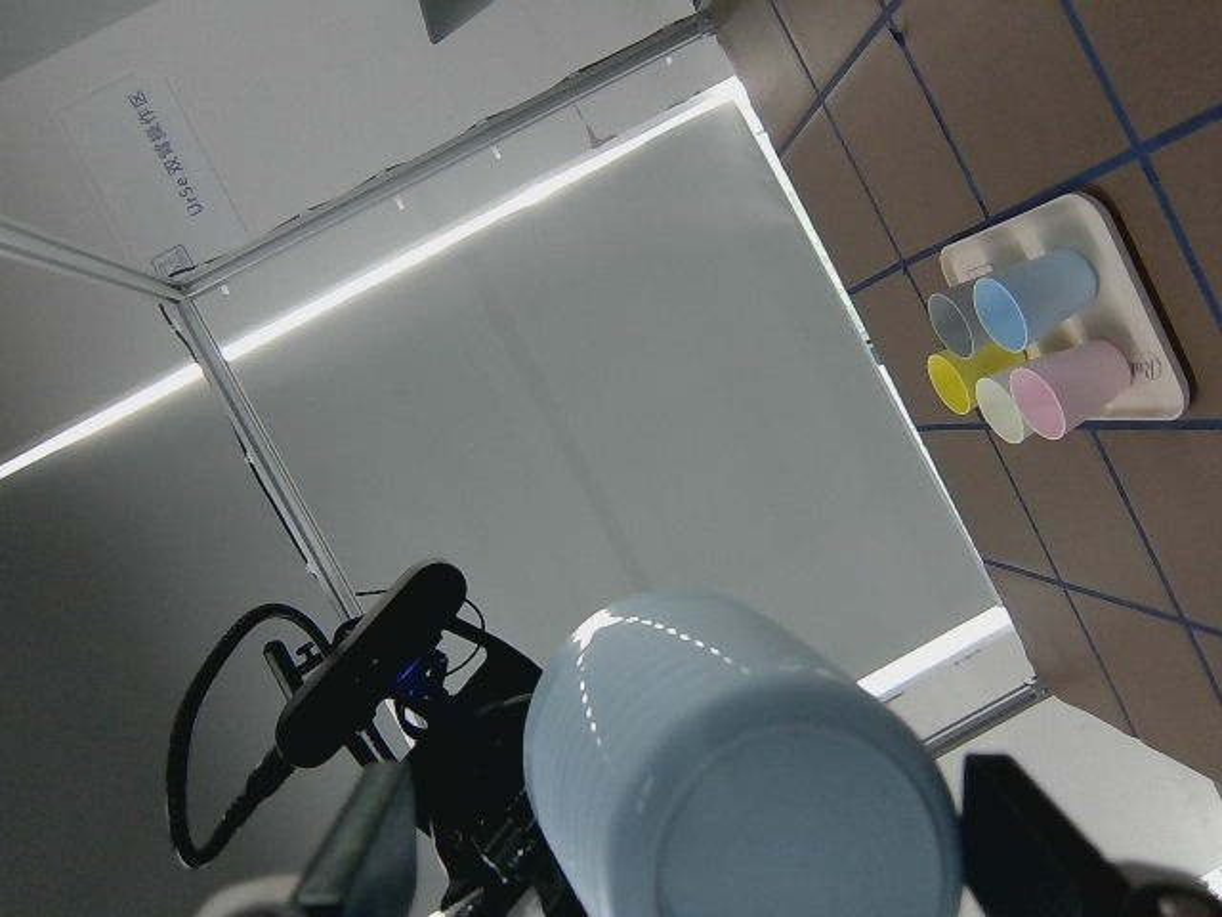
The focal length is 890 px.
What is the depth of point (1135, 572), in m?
0.992
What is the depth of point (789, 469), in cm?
255.8
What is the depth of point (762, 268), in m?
2.497
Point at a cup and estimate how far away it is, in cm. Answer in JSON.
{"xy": [1028, 297], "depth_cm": 79.1}
